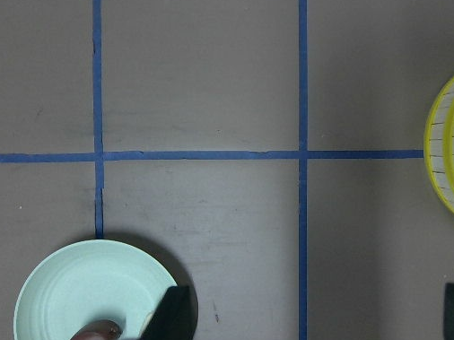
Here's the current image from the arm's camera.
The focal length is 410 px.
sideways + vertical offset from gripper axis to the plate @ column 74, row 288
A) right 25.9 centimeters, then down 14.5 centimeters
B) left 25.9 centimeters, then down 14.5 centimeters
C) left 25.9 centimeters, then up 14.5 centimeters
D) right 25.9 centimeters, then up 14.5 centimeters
B) left 25.9 centimeters, then down 14.5 centimeters
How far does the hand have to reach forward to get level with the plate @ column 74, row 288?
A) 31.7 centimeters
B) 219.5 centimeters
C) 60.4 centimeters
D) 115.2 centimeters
A) 31.7 centimeters
